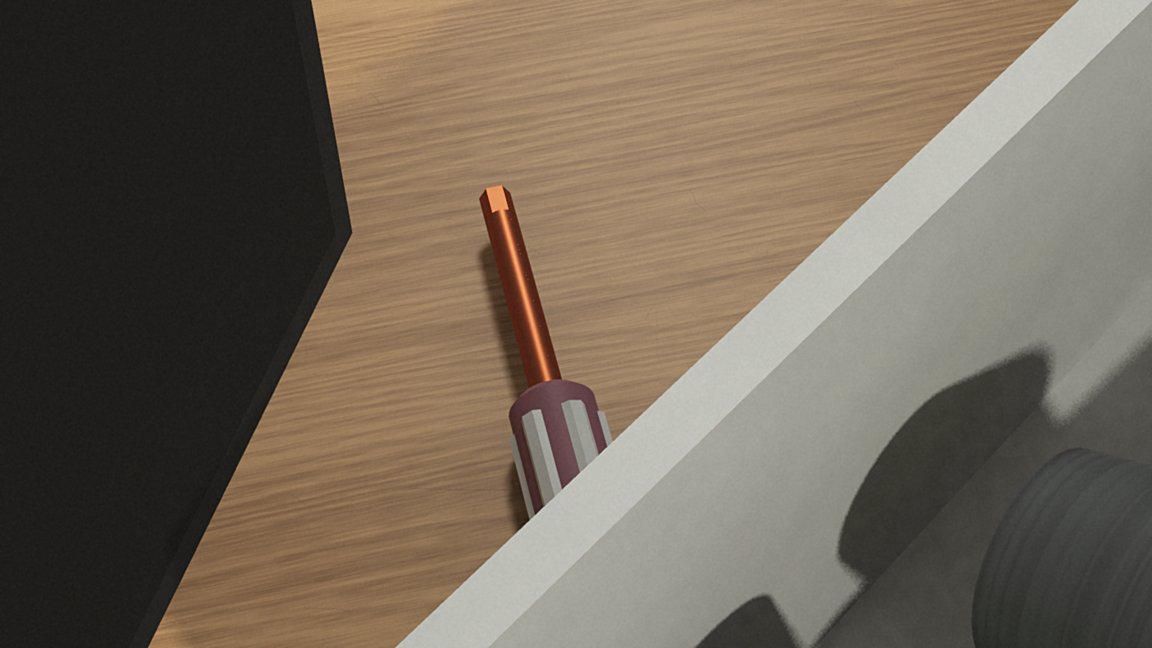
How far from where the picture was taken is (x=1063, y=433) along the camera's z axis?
54.7 centimetres

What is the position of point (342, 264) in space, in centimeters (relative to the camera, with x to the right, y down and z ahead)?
(-7.0, -1.8, 58.9)

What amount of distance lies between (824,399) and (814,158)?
0.745 feet

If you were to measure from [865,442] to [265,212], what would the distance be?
141 millimetres

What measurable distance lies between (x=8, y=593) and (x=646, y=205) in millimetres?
295

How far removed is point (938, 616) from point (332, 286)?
0.202 meters

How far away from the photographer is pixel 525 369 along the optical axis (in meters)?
0.548

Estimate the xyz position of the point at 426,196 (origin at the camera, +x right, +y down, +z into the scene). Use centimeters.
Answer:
(-4.6, -3.9, 60.4)

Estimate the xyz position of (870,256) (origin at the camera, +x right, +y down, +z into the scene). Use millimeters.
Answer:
(56, -13, 375)

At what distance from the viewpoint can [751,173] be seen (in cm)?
60.7

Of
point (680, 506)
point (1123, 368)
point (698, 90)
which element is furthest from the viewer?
point (698, 90)

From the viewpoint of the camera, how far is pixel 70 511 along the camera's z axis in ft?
1.185

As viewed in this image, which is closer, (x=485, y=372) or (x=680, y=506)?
(x=680, y=506)

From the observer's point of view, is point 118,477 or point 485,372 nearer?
point 118,477

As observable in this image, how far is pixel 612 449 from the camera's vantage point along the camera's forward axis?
35.1 centimetres

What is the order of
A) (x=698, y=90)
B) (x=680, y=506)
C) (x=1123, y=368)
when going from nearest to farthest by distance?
(x=680, y=506)
(x=1123, y=368)
(x=698, y=90)

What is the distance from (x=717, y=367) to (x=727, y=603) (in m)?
0.083

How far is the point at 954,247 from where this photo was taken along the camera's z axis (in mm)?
404

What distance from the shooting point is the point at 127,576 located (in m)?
0.396

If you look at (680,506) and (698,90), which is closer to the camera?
(680,506)

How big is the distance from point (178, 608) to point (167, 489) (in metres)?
0.128

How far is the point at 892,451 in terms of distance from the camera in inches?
18.04

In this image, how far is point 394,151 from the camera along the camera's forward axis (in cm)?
61.4
